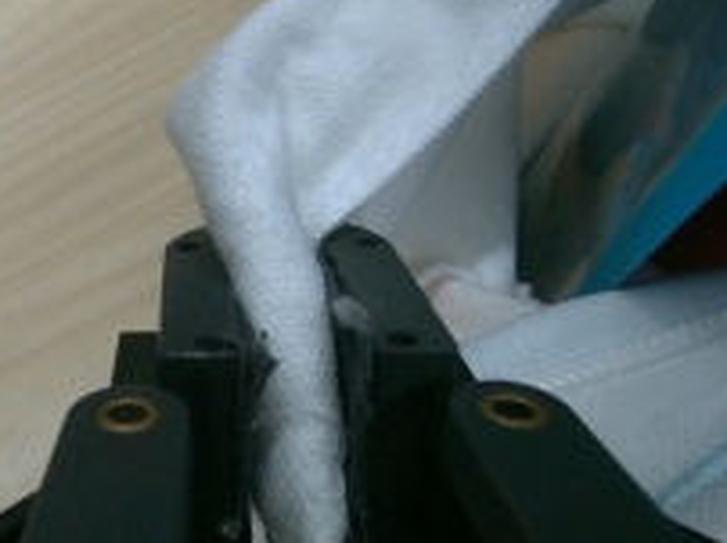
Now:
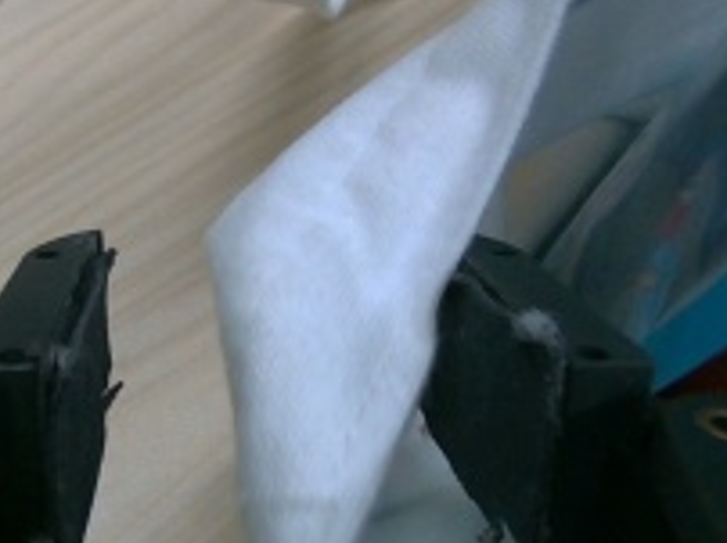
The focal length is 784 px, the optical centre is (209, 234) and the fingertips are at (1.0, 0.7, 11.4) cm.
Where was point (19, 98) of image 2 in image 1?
[4, 25]
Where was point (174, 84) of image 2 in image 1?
[162, 14]
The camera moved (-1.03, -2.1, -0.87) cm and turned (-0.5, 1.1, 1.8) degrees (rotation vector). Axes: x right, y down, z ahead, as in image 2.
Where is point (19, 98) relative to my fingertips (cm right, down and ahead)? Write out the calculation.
In image 1: (4, 25)
Lens distortion: small
With the camera's turn undone = (4, 25) rotated by (0.5, -1.1, -1.8) degrees = (-19, 23)
Parallax in y = 23 - 98 = -75 px
Pixels from centre = 23 - 234 = -211 px
Depth = (focal length * move down - pixels from centre * move ahead) / parallax = (784 * (-2.1) - (-211) * (-0.87)) / (-75) = (-1646.4 - 183.57) / (-75) = -1829.97 / (-75) = 24.4 cm
Right of the camera = (x - centre x) * depth / focal length = (19 - 209) * 24.4 / 784 = -5.9 cm
Down from the camera = (y - centre y) * depth / focal length = (98 - 234) * 24.4 / 784 = -4.2 cm
Offset = (right, down, depth) - fingertips = (-5.9, -4.2, 24.4) - (1.0, 0.7, 11.4) = (-6.9, -4.9, 13.0) cm
Would closing now pinch that exact spot? no
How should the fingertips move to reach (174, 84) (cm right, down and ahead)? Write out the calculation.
In image 1: (162, 14)
Lens distortion: small
With the camera's turn undone = (162, 14) rotated by (0.5, -1.1, -1.8) degrees = (140, 8)
Parallax in y = 8 - 84 = -76 px
Pixels from centre = 8 - 234 = -226 px
Depth = (focal length * move down - pixels from centre * move ahead) / parallax = (784 * (-2.1) - (-226) * (-0.87)) / (-76) = (-1646.4 - 196.62) / (-76) = -1843.02 / (-76) = 24.3 cm
Right of the camera = (x - centre x) * depth / focal length = (174 - 209) * 24.3 / 784 = -1.1 cm
Down from the camera = (y - centre y) * depth / focal length = (84 - 234) * 24.3 / 784 = -4.6 cm
Offset = (right, down, depth) - fingertips = (-1.1, -4.6, 24.3) - (1.0, 0.7, 11.4) = (-2.1, -5.3, 12.9) cm
Would closing now pinch that exact spot? no
